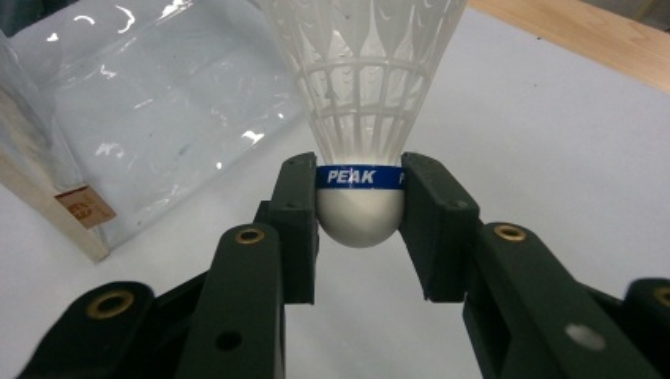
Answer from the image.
### Judging by the image, how wide do you think the small brown label is?
About 1.9 centimeters across.

